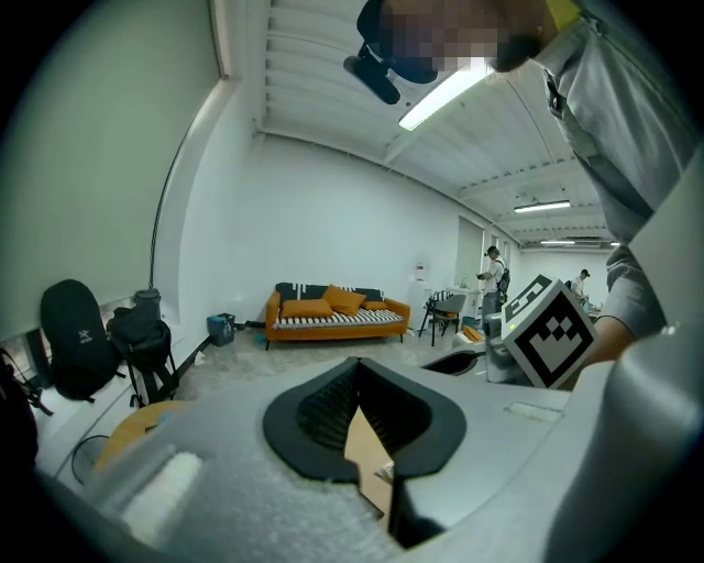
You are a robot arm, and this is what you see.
Is point (x=429, y=146) farther from the camera than point (x=414, y=298), or is it the other way around? Reply in plain English.
As for point (x=429, y=146) and point (x=414, y=298), the farther away is point (x=414, y=298).

Find the depth of point (x=213, y=354). Reply in plain English.
The range from the camera to point (x=213, y=354) is 123 centimeters.

What is the distance between the camera and point (x=265, y=218)? Reply in plain English.
Looking through the camera, point (x=265, y=218) is about 195 centimeters away.

Guess how far point (x=385, y=214) is from the lens. Reply in plain English.
From the lens, point (x=385, y=214) is about 260 centimeters away.

What is the depth value of point (x=210, y=244)? Reply in plain English.
Measured from the camera, point (x=210, y=244) is 130 centimeters away.

How far from the camera would you say point (x=384, y=196) is? Reply in plain English.
Point (x=384, y=196) is at a depth of 257 centimeters.

Next, the distance between point (x=429, y=146) and point (x=414, y=298). Reply in plain English.
In the real scene, point (x=429, y=146) and point (x=414, y=298) are separated by 249 centimeters, point to point.

Measure point (x=213, y=354) to point (x=210, y=244), straight line. Reply in plain English.
Measured in 3D, the distance from point (x=213, y=354) to point (x=210, y=244) is 106 centimeters.

